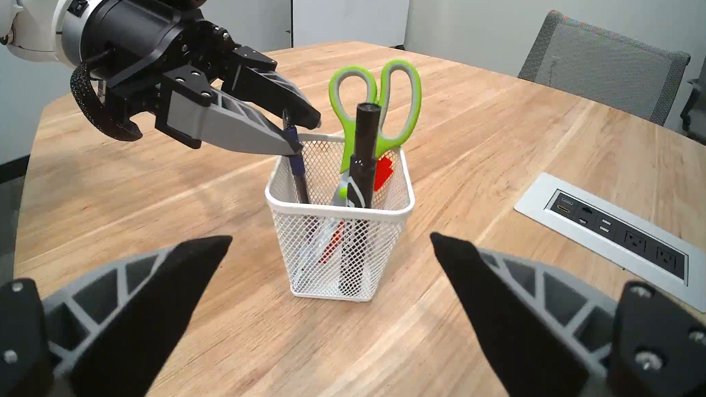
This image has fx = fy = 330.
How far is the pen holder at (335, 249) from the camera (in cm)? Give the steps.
True size ≈ 8.5 cm
Edges: (271, 211), (405, 223)
Apparent size = √((405 - 271)² + (223 - 211)²) = 135 px
Depth = focal length · true size / apparent size = 330 · 8.5 / 135 = 20.8 cm
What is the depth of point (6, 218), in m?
1.269
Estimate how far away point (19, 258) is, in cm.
27.2
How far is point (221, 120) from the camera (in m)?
0.206
